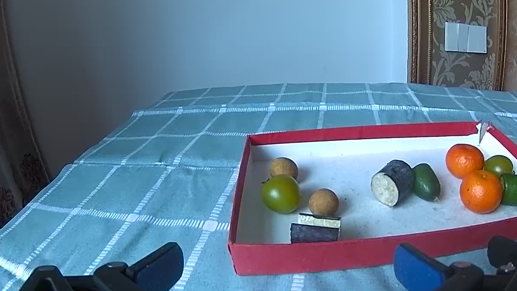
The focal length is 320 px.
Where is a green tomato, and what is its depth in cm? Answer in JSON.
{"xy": [280, 192], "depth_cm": 27.2}
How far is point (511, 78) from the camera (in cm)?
93.9
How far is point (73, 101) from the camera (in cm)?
80.5
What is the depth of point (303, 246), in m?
0.206
